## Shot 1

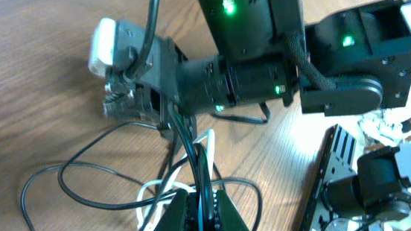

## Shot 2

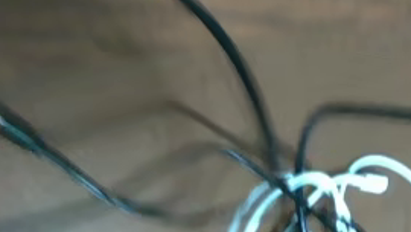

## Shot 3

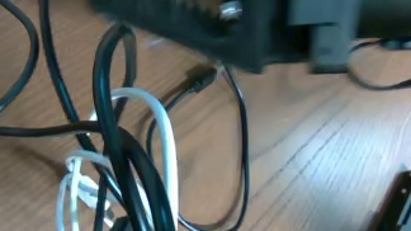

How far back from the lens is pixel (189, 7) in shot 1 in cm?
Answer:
Approximately 57.1 centimetres.
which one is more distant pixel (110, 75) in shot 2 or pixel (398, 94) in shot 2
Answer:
Pixel (398, 94) in shot 2.
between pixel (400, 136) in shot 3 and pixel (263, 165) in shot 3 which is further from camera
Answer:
Pixel (400, 136) in shot 3.
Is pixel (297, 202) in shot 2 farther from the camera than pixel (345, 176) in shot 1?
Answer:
No.
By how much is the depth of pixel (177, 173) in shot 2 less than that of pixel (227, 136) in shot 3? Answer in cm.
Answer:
10.3 centimetres.
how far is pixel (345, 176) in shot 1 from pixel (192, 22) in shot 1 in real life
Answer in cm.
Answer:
Approximately 45.5 centimetres.
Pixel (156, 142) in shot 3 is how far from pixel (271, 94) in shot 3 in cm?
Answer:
Approximately 14.7 centimetres.
